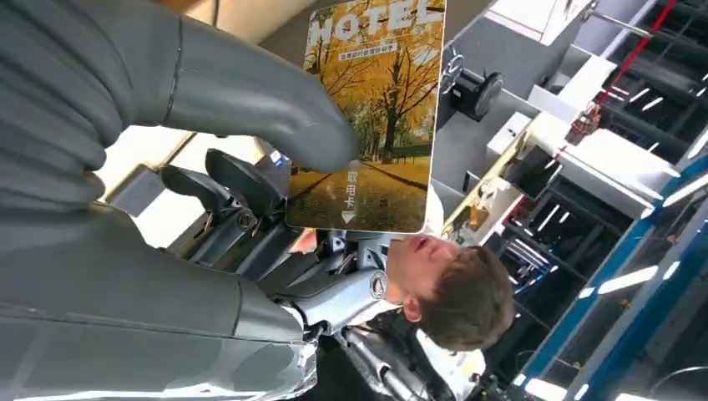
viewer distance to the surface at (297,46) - 18.5in
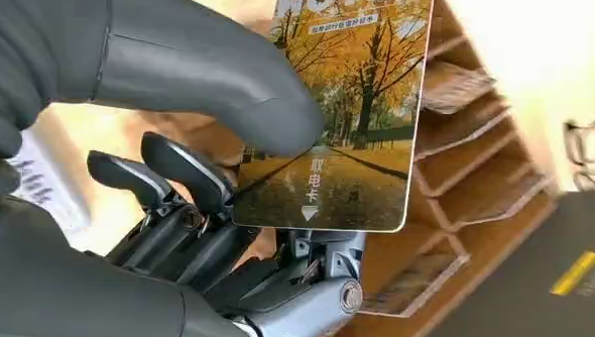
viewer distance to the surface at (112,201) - 10.9in
